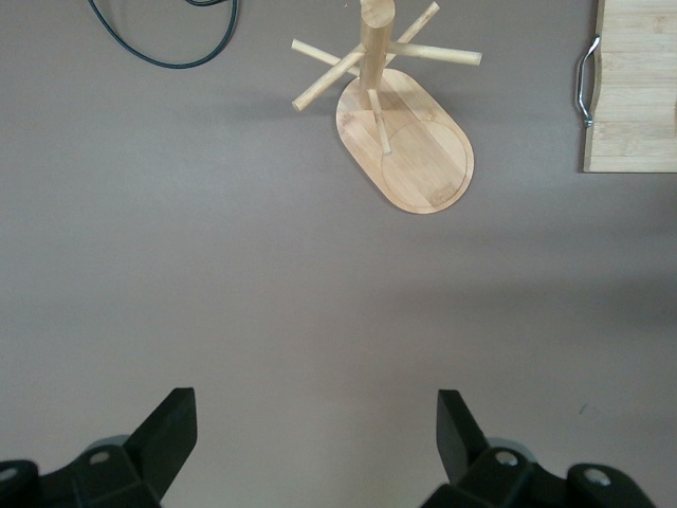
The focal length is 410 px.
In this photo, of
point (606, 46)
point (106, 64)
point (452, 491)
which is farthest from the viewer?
point (106, 64)

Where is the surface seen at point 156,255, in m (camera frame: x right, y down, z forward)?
(-0.277, -0.004, 0.609)

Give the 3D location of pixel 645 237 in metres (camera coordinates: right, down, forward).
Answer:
(0.438, -0.030, 0.586)

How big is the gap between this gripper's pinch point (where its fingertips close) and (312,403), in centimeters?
50.2

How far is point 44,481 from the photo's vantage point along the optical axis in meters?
0.105

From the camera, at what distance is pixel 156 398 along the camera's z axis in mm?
643

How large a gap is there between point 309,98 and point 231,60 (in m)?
0.312

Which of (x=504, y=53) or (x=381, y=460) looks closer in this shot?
(x=504, y=53)

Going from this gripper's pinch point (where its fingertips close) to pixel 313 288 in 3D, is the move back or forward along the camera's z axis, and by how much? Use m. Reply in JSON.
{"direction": "forward", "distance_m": 0.446}

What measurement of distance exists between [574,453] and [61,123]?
36.18 inches

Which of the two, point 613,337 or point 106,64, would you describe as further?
point 613,337

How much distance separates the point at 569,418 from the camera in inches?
24.78

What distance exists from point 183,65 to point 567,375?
72.2 cm

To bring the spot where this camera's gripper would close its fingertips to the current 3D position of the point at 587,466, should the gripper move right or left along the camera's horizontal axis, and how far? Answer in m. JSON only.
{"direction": "right", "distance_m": 0.070}

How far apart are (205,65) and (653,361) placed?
78.5 centimetres

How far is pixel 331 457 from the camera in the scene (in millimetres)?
650

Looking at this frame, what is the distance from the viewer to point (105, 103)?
579 millimetres

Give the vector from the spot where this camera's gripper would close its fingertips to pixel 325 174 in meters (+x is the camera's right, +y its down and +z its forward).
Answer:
(-0.013, -0.183, 0.421)

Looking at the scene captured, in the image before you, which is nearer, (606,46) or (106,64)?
(606,46)

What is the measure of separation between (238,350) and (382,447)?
27.2 centimetres

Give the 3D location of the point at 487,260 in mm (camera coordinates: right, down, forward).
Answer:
(212, 3, 597)

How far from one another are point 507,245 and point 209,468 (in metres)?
0.582

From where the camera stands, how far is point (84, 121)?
1.914 feet

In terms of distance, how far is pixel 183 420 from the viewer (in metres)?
0.141

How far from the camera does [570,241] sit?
0.590 metres

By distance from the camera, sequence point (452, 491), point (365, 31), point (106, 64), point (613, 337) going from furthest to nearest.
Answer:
point (613, 337), point (106, 64), point (365, 31), point (452, 491)

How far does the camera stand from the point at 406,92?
0.555 meters
